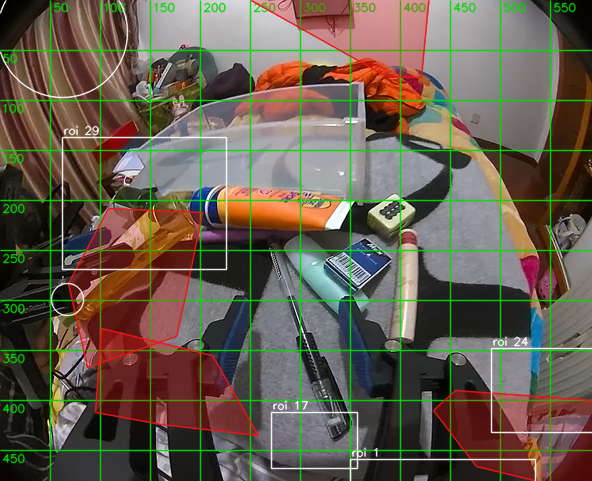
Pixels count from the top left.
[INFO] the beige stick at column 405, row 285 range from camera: 13.1 cm
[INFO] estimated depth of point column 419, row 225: 17.0 cm
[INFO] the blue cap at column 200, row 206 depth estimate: 18.4 cm
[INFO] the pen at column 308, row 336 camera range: 12.7 cm
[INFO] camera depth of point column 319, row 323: 13.7 cm
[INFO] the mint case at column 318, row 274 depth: 14.3 cm
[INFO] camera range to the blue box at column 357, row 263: 14.0 cm
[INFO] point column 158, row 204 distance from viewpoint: 17.6 cm
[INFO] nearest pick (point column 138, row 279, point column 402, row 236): point column 402, row 236
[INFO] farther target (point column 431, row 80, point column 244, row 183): point column 431, row 80
